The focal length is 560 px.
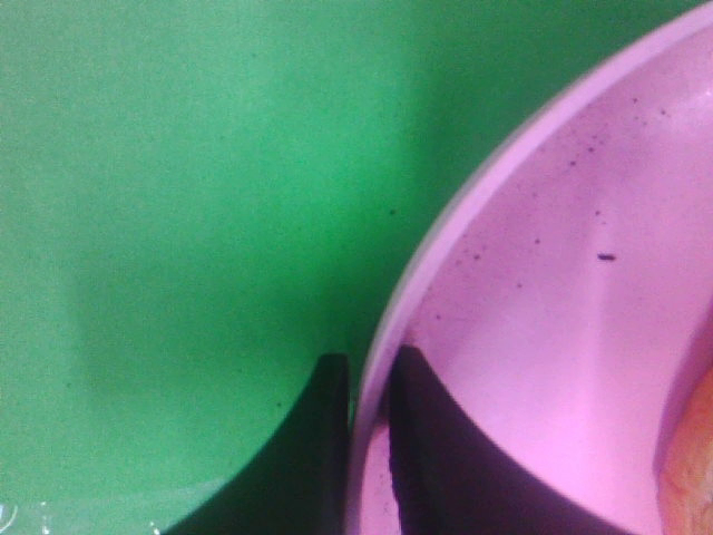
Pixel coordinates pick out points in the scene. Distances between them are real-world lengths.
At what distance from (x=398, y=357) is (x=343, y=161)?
43mm

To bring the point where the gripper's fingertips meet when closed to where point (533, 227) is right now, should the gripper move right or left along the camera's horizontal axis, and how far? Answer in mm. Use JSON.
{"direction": "right", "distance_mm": 38}

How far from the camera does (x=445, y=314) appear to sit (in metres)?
0.12

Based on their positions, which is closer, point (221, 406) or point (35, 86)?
point (35, 86)

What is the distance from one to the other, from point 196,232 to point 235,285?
15 millimetres

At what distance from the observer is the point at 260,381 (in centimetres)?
13.0

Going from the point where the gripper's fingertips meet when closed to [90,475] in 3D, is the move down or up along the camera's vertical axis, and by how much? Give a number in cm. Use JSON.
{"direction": "down", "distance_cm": 2.2}

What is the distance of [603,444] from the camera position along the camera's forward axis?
0.13 m

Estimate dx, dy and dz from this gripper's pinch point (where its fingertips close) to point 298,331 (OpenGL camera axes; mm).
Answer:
(-14, 12, -8)

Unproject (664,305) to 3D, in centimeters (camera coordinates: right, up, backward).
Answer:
(7.0, -1.4, -12.9)

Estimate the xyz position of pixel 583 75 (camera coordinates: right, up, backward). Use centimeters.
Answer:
(4.8, 3.7, -12.1)

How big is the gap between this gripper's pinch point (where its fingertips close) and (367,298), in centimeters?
2.1

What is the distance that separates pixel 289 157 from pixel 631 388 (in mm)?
96

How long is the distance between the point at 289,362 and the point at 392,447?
0.04 m

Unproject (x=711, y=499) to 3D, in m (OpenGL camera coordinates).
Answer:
(0.081, -0.058, -0.128)

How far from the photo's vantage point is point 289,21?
0.11 meters

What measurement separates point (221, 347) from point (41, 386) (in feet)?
0.13

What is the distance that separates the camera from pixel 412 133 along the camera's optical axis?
121 mm

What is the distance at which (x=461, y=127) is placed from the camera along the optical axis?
0.399ft

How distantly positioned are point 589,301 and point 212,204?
87mm

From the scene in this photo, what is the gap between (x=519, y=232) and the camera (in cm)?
12.1

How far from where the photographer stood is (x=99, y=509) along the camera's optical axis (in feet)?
0.44

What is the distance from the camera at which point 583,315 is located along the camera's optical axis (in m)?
0.13
